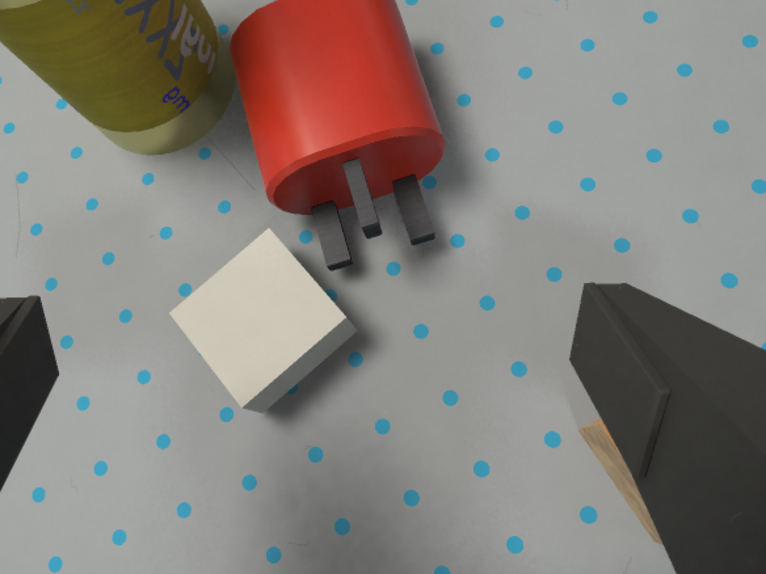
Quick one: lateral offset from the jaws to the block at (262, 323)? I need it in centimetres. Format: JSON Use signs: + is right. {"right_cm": -1.3}
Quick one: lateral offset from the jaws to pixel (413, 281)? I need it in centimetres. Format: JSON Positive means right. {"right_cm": 2.5}
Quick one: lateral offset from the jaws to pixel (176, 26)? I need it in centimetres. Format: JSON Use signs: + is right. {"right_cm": -3.2}
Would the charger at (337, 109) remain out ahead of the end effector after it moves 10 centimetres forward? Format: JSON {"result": false}
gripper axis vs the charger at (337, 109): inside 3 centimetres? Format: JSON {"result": true}
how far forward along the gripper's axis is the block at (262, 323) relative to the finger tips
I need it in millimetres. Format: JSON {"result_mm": 47}
